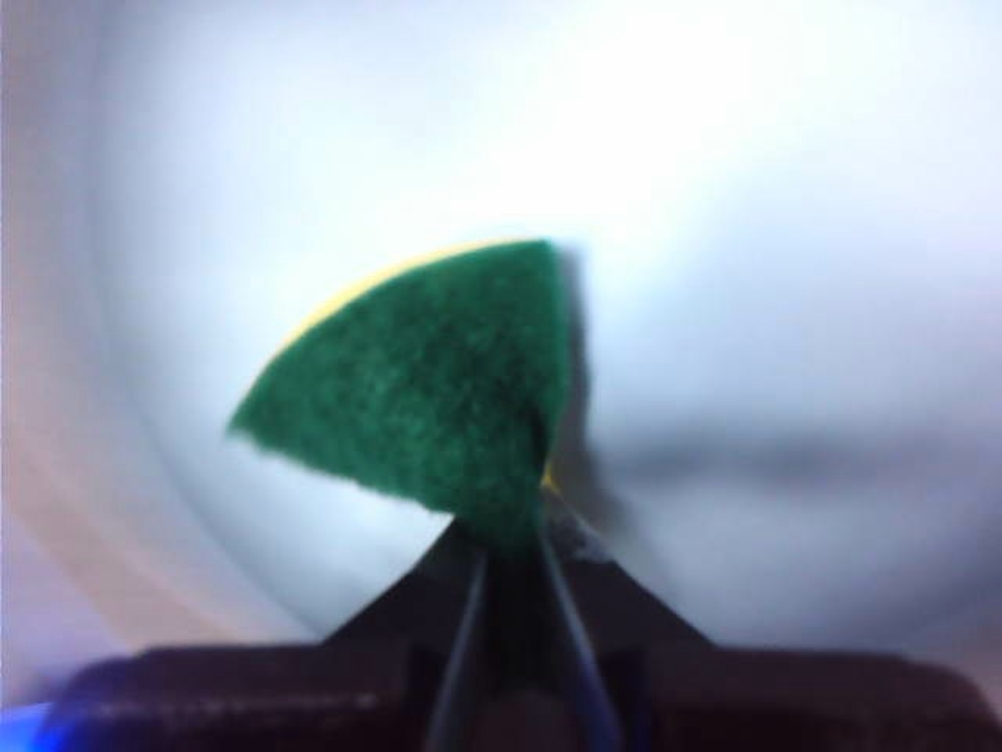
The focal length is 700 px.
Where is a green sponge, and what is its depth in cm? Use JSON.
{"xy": [423, 392], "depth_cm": 13.1}
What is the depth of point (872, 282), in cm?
14.8
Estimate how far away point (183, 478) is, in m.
0.20
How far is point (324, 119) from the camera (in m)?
0.16
